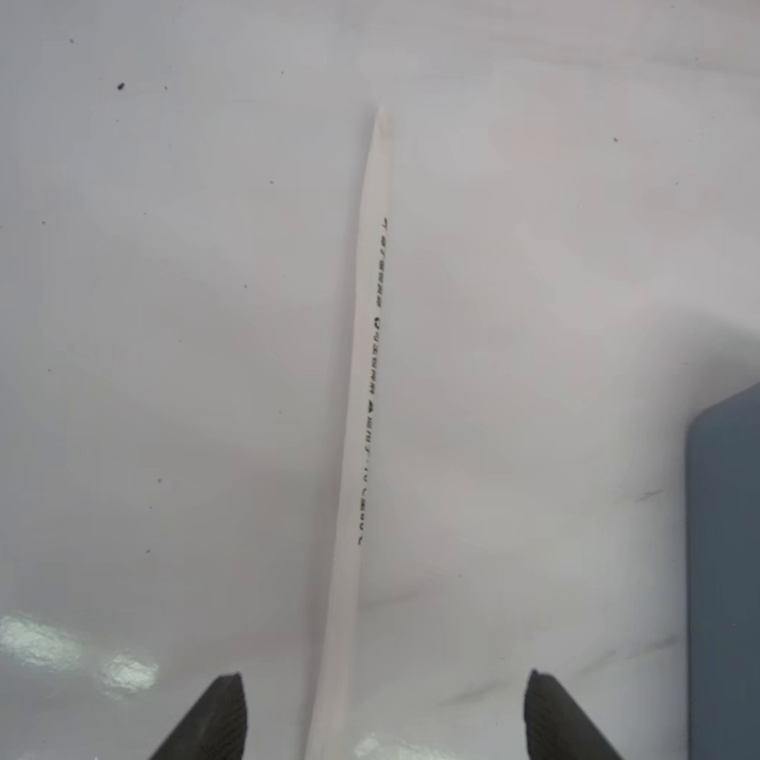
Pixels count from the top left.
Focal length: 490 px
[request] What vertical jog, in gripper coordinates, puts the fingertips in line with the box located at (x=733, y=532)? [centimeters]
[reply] Move the gripper 2.1 cm down.
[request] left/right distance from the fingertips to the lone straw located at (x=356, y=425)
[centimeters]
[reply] Around 1.1 cm left.
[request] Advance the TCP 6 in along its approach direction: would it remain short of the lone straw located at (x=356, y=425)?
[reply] no
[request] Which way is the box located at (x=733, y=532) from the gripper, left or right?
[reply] From what I can see, right.
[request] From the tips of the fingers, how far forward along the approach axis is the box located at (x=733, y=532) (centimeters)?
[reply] Estimated 7.8 cm.
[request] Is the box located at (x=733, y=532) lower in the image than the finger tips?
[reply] No.
